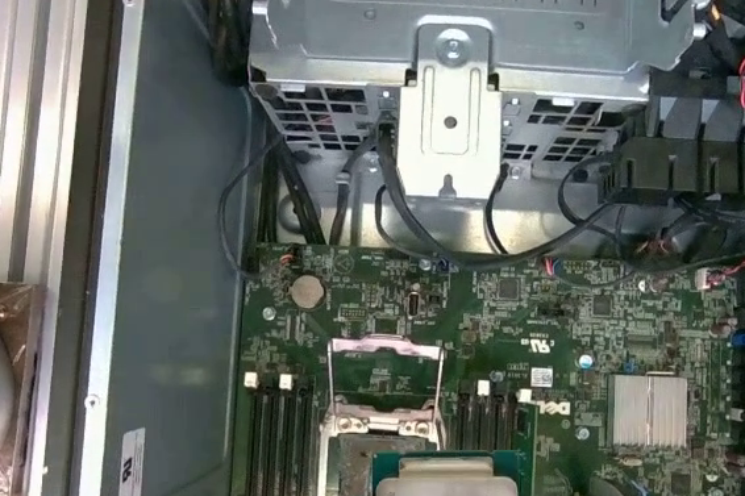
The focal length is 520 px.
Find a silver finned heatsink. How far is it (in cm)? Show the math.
Pixel: (649, 408)
Edge pixels: (610, 411), (686, 411)
Size in the image = 686 − 610 = 76 px
Actual size ≈ 4.6 cm
Depth = focal length × actual size ÷ size in the image = 520 × 4.6 ÷ 76 = 31.5 cm
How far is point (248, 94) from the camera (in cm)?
31.4
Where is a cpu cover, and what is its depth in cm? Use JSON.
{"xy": [382, 376], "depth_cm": 31.8}
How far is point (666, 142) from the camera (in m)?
0.250
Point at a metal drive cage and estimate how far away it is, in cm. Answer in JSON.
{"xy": [449, 62], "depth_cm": 24.6}
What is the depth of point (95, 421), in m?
0.169
